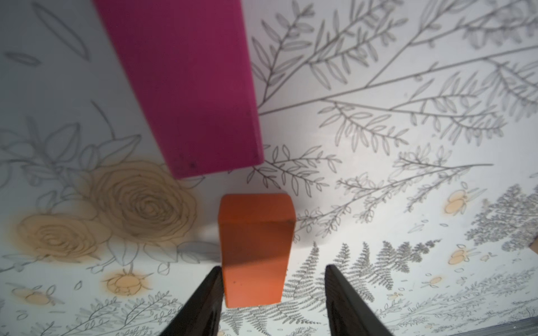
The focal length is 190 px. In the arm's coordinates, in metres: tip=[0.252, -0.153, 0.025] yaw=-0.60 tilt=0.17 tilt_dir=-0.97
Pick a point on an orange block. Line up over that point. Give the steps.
Orange block: at (256, 250)
Spot straight below the gripper: (271, 273)
Gap right in the picture: about -0.007 m
Gap up in the picture: about 0.022 m
Picture right, in the arm's axes = (cos(yaw), sin(yaw)) = (cos(-0.60), sin(-0.60)) = (0.825, -0.565)
Picture up, in the arm's axes = (-sin(yaw), cos(yaw)) = (0.565, 0.825)
Move = gap right * picture right + gap up * picture up = -0.007 * (0.825, -0.565) + 0.022 * (0.565, 0.825) = (0.007, 0.022) m
New position = tip + move = (0.252, -0.153) + (0.007, 0.022) = (0.259, -0.131) m
Length of the move = sqrt(0.007^2 + 0.022^2) = 0.023 m
Lined up to begin with (within 0.02 m)? 0.023 >= 0.02, so no
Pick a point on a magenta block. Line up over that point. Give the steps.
Magenta block: at (186, 87)
Spot straight below the gripper: (271, 273)
Gap right in the picture: about -0.022 m
Gap up in the picture: about 0.085 m
Picture right, in the arm's axes = (cos(yaw), sin(yaw)) = (cos(-0.60), sin(-0.60)) = (0.825, -0.565)
Picture up, in the arm's axes = (-sin(yaw), cos(yaw)) = (0.565, 0.825)
Move = gap right * picture right + gap up * picture up = -0.022 * (0.825, -0.565) + 0.085 * (0.565, 0.825) = (0.030, 0.083) m
New position = tip + move = (0.252, -0.153) + (0.030, 0.083) = (0.282, -0.070) m
Length of the move = sqrt(0.030^2 + 0.083^2) = 0.088 m
Lined up to begin with (within 0.02 m)? 0.088 >= 0.02, so no
